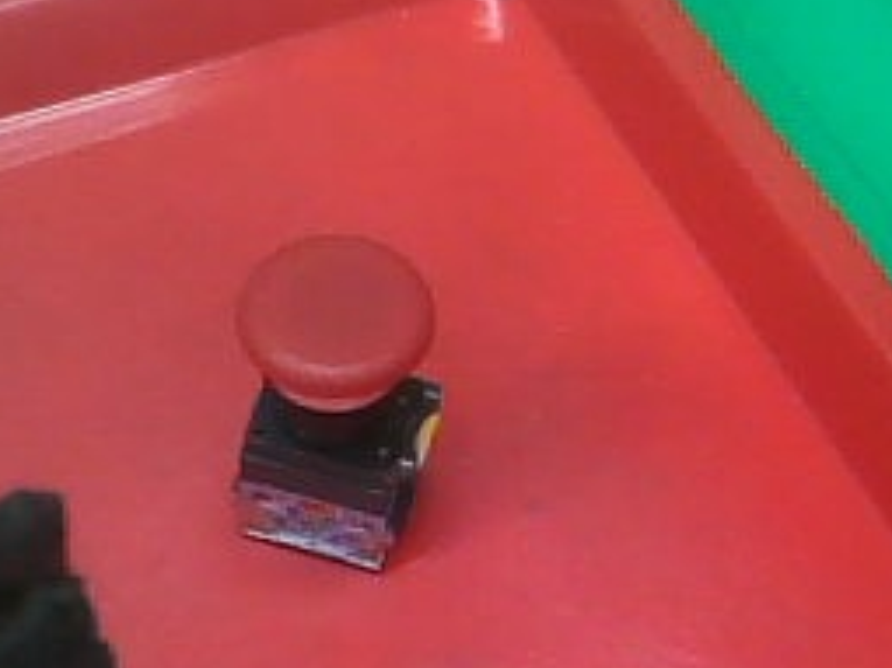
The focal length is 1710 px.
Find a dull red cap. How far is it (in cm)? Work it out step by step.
Position in the image: (330, 316)
Endpoints: (265, 378), (404, 259)
Apparent size = √((404 − 265)² + (378 − 259)²) = 183 px
Real size ≈ 3.6 cm
Distance = focal length × real size / apparent size = 1710 × 3.6 / 183 = 33.6 cm
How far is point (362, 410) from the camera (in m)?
0.337
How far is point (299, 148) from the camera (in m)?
0.457
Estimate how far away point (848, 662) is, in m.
0.378
